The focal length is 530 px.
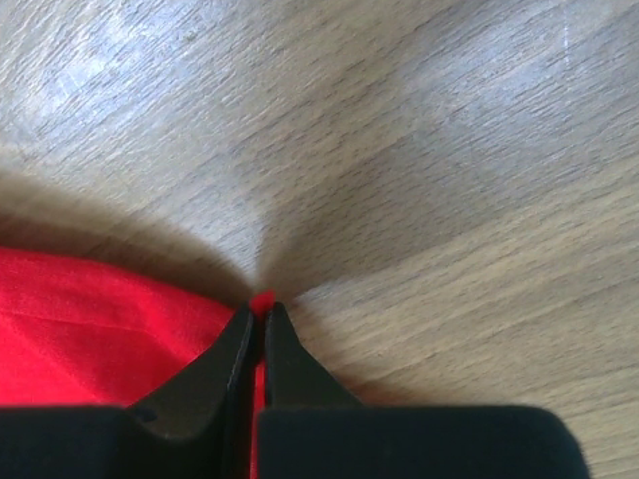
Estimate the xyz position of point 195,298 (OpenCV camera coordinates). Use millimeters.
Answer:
(-37, 17, 154)

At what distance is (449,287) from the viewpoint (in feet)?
0.487

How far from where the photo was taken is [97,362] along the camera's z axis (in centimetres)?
16.8

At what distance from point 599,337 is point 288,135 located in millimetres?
105

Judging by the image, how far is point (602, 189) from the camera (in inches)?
5.07

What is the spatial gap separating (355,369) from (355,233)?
0.052m

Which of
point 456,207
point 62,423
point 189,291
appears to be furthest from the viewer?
point 189,291

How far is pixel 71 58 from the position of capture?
0.392ft

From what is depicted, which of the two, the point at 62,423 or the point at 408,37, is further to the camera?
the point at 408,37

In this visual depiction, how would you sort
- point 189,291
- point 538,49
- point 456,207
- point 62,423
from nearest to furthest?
point 62,423, point 538,49, point 456,207, point 189,291

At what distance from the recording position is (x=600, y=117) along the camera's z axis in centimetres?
11.9

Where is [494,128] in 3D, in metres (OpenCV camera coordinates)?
(0.039, -0.025, 0.122)

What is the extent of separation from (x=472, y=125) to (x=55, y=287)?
0.123 m

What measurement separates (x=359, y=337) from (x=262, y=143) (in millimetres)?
68

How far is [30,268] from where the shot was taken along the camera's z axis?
14.7 cm

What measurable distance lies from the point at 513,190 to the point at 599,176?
0.063 feet

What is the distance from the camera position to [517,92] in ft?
0.385

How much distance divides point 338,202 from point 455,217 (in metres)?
0.030

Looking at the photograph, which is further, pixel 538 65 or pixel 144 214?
pixel 144 214

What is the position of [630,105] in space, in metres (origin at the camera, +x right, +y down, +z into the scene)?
(0.067, -0.029, 0.117)

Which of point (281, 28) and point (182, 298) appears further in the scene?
point (182, 298)

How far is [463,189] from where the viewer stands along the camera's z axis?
0.432ft

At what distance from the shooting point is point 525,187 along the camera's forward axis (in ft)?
0.427
